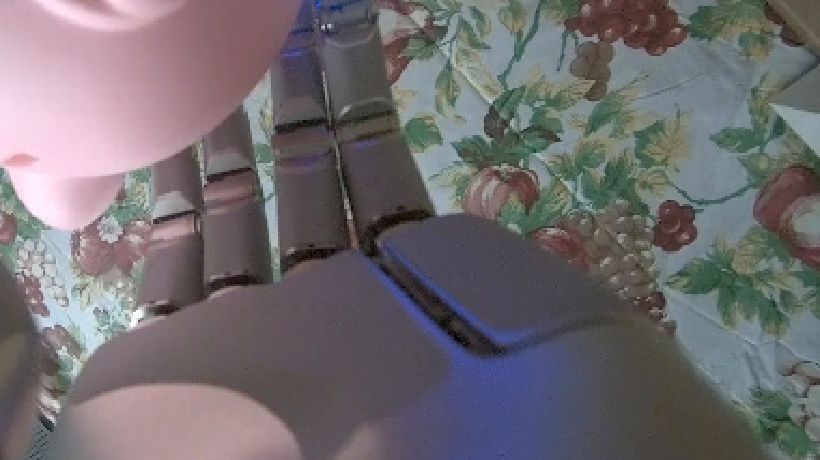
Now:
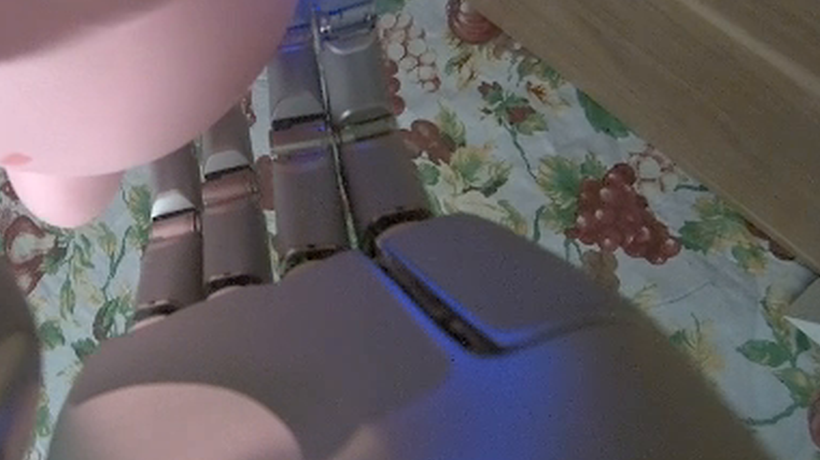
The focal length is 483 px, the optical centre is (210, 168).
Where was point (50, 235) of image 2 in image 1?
hidden
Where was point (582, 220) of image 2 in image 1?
[587, 9]
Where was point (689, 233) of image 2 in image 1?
[700, 20]
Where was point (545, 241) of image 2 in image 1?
[543, 35]
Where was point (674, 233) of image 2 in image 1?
[684, 20]
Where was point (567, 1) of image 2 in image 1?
out of view
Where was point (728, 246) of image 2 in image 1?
[737, 32]
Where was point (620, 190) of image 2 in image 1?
out of view
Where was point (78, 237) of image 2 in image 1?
hidden
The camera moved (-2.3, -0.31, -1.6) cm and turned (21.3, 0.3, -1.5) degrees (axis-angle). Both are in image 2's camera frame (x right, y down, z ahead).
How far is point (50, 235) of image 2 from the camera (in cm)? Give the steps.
In image 1: hidden, so can't triangulate
Depth by eye ≈ 58.2 cm
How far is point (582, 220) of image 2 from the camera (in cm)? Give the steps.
In image 1: (587, 9)
Lens distortion: small, but non-square pixels can throw off triangulation
Depth by eye ≈ 45.8 cm
